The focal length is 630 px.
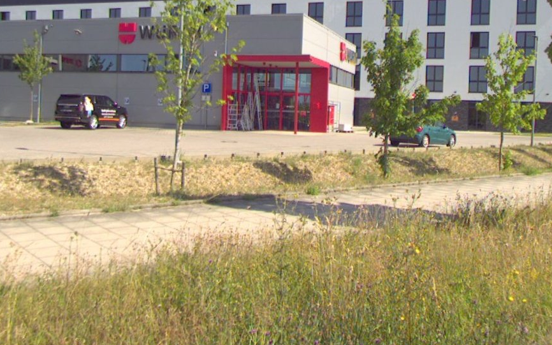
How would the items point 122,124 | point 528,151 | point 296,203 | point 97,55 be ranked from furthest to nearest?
point 97,55 → point 122,124 → point 528,151 → point 296,203

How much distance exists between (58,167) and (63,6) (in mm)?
65768

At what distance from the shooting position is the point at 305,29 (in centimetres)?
3650

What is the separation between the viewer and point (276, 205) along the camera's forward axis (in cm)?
901

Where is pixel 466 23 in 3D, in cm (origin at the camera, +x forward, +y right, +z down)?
(6163, 1842, -1403)

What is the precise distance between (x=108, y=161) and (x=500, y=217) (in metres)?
12.0

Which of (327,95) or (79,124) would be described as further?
(327,95)

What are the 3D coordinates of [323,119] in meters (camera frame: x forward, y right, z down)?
(39.97, 2.95, -3.25)

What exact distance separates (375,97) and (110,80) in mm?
24943

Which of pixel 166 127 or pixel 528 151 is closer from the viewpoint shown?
pixel 528 151

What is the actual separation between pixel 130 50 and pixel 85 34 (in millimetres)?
3542

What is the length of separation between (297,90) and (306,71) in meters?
8.87

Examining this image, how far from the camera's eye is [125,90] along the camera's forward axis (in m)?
39.6

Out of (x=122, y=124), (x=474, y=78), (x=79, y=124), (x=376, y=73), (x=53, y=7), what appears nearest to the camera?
(x=376, y=73)

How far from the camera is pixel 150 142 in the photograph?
2526cm

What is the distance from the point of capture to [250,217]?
318 inches

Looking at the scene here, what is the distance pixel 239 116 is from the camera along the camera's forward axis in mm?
39089

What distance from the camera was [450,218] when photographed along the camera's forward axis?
24.7 ft

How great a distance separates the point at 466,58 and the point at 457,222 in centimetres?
5728

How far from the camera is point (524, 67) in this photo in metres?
22.5

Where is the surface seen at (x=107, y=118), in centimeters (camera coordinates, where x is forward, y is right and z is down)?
(3600, -976, -302)

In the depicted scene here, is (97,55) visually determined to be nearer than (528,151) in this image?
No

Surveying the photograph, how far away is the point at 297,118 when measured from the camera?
36.6m
